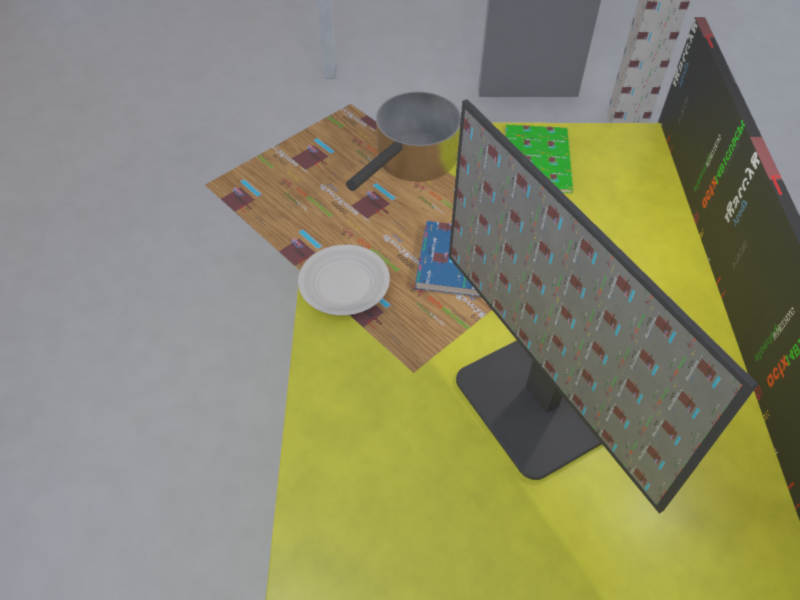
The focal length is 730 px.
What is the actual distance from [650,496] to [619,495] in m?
0.13

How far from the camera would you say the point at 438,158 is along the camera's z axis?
1436 mm

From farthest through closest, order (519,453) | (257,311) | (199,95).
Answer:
(199,95)
(257,311)
(519,453)

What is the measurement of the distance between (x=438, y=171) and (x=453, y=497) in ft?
2.22

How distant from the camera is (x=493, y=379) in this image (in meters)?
1.18

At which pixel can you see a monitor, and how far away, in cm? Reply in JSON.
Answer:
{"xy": [579, 332], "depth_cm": 93.4}

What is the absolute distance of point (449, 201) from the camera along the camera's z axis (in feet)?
4.72

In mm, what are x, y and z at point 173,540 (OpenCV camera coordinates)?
(-514, 546, 1658)

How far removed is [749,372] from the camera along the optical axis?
1.19m

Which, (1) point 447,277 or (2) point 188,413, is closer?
(1) point 447,277

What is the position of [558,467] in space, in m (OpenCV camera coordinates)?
(0.235, 0.249, 1.085)

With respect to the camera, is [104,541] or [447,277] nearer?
[447,277]

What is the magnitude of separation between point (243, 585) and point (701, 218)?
3.996 ft

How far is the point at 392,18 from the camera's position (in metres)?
2.98

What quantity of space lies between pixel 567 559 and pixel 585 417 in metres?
0.20

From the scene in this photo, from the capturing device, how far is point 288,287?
6.933 ft

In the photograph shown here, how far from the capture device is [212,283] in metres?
2.12

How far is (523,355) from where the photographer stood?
120.6 cm
